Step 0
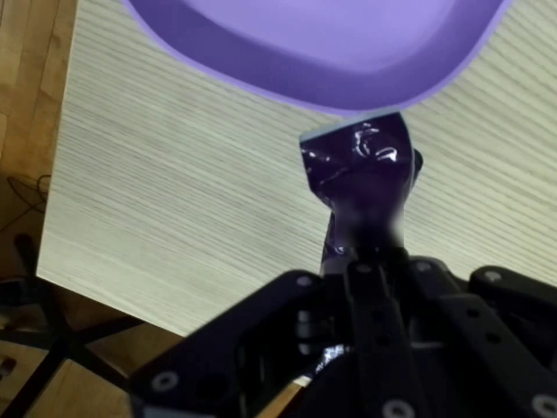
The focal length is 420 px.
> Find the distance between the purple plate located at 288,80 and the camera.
223 millimetres
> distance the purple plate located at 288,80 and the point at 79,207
188 millimetres
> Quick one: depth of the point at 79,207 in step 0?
314 millimetres
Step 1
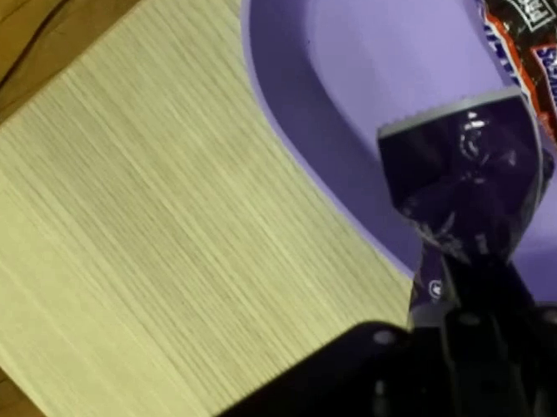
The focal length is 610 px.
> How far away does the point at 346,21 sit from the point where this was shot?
240 millimetres
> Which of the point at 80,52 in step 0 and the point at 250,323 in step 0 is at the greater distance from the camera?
the point at 80,52 in step 0
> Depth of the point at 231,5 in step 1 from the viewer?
254 millimetres
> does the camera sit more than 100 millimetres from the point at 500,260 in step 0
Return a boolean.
true
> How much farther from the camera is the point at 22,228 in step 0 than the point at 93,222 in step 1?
1074 millimetres
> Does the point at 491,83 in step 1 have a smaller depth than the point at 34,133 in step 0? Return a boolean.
true
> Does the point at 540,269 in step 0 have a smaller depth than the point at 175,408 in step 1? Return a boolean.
true
